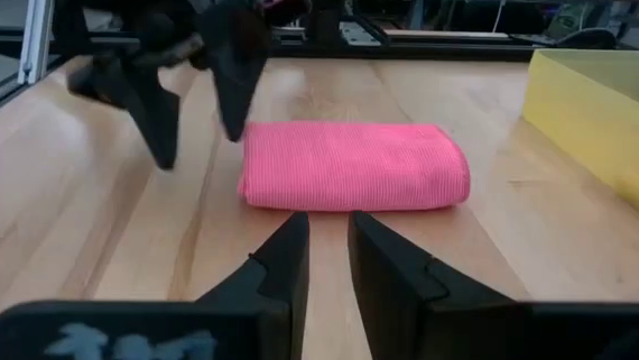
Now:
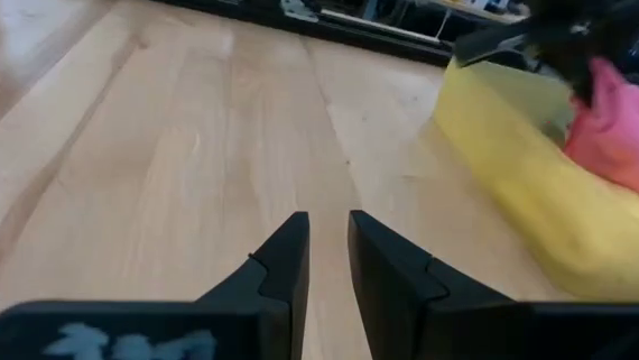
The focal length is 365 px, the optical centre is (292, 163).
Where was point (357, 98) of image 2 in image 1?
[438, 110]
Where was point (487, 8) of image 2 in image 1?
out of view
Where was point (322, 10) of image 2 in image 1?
[385, 32]
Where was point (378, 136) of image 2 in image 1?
[471, 145]
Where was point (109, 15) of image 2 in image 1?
[197, 77]
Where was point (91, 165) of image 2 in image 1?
[222, 213]
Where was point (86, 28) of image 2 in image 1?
[183, 93]
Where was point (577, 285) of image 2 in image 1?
out of view
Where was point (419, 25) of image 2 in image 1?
[474, 21]
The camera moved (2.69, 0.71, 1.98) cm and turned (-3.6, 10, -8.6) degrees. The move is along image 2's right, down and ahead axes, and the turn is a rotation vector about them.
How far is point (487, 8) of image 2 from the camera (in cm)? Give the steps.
In image 1: out of view, so can't triangulate
Depth by eye ~ 198.2 cm
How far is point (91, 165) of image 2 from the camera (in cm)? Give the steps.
In image 1: (222, 213)
Lens distortion: small
Corrected for the turn = (222, 213) rotated by (3.6, -10, 8.6) degrees = (148, 175)
Shift in x = 148 - 91 = 57 px
Pixels from centre = 148 - 292 = -144 px
Depth = (focal length * move right - pixels from centre * move ahead) / shift = (365 * 2.69 - (-144) * 1.98) / 57 = (981.85 - (-285.12)) / 57 = 1266.97 / 57 = 22.2 cm
